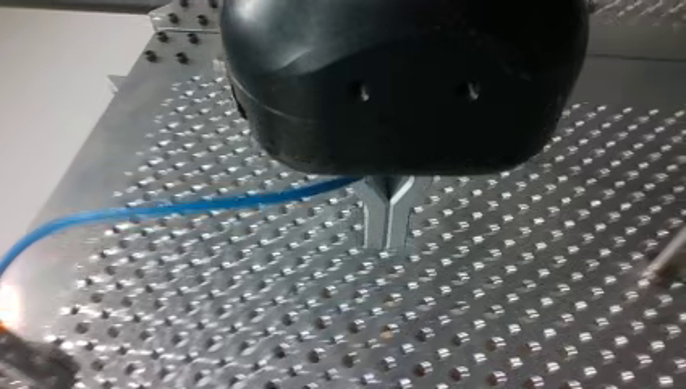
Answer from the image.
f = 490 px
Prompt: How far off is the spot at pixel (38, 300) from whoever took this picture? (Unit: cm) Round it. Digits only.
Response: 30

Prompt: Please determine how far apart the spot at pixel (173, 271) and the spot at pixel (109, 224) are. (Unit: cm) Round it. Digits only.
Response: 6

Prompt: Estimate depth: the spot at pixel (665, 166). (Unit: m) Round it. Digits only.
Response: 0.36

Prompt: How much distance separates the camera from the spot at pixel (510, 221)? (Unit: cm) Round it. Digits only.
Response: 33

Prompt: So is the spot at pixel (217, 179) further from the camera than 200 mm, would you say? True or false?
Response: True.

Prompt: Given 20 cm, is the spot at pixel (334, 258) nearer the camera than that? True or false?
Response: False.

